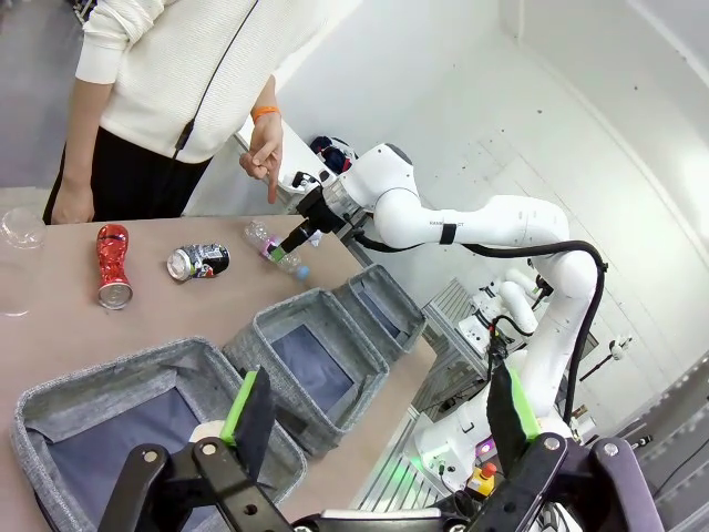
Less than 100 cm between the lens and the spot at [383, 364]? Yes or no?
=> yes
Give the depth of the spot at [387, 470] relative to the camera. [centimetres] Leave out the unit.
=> 89.4
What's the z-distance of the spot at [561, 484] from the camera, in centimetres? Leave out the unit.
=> 8.9
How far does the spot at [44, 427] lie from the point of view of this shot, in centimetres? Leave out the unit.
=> 29.3
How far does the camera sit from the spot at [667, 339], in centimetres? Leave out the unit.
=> 299.5
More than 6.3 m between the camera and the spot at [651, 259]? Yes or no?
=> no
